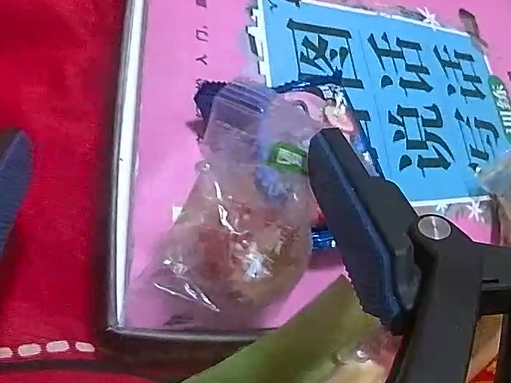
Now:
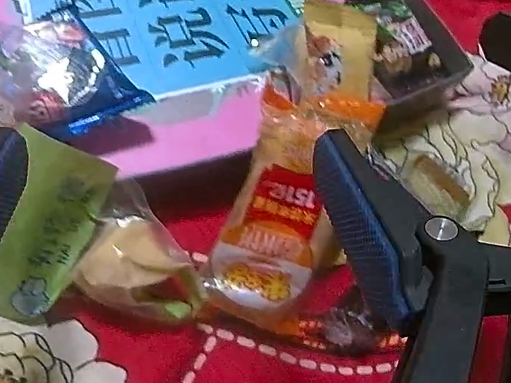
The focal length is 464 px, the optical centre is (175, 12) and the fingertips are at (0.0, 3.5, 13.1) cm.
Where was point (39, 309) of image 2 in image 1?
out of view
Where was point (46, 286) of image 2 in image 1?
out of view
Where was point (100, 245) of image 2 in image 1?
out of view
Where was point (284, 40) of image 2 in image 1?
[506, 168]
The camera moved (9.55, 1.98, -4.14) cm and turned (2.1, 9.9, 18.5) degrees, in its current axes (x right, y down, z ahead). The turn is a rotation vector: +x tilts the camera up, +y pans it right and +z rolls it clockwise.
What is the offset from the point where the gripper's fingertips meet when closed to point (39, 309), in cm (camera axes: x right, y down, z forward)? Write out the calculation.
Same point in image 1: out of view, so can't triangulate
Depth ≈ 14.0 cm
Right of the camera ≈ -5.0 cm
Down from the camera ≈ 10.9 cm
Offset = (right, down, depth) - fingertips = (-5.0, 10.9, 14.0) - (0.0, 3.5, 13.1) = (-5.0, 7.4, 0.9) cm
Would the fingertips close on that exact spot? no
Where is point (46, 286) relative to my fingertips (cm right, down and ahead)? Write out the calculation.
Same point in image 1: out of view, so can't triangulate
Depth ≈ 14.1 cm
Right of the camera ≈ -4.6 cm
Down from the camera ≈ 9.8 cm
Offset = (right, down, depth) - fingertips = (-4.6, 9.8, 14.1) - (0.0, 3.5, 13.1) = (-4.6, 6.3, 1.0) cm
Would the fingertips close on that exact spot? no
